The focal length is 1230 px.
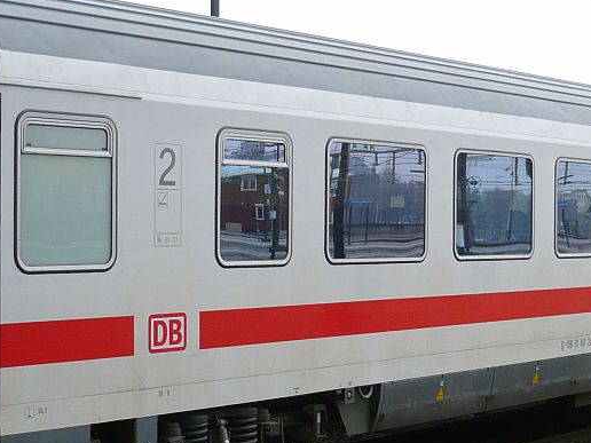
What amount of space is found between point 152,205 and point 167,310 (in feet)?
2.21

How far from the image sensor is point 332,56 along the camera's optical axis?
9.36 meters

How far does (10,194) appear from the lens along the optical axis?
272 inches

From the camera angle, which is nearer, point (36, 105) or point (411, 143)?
point (36, 105)

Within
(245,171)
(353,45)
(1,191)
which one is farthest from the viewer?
(353,45)

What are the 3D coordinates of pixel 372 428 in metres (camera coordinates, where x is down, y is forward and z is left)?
(1.62, 9.60, -0.61)

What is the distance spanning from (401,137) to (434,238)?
902mm

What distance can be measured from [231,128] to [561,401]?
7.92 metres

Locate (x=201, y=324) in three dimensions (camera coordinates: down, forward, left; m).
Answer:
(0.67, 7.98, 0.61)

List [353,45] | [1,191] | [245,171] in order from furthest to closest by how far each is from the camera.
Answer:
[353,45] → [245,171] → [1,191]

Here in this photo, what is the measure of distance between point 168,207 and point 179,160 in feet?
1.02

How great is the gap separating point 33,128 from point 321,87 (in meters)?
2.59

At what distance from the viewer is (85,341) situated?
7.29 m

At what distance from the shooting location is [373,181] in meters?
9.35

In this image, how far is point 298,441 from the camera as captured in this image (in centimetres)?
916

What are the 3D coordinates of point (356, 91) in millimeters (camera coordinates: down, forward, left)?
(-987, 9295, -465)

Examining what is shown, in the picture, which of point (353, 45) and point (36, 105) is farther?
point (353, 45)

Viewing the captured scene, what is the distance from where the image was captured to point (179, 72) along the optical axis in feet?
26.1

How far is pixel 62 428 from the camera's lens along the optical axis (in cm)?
717

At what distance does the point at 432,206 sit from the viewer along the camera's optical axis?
992 centimetres

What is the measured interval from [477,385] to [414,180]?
2.01 meters

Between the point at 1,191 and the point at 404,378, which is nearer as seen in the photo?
the point at 1,191

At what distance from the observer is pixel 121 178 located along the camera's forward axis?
7.51 m
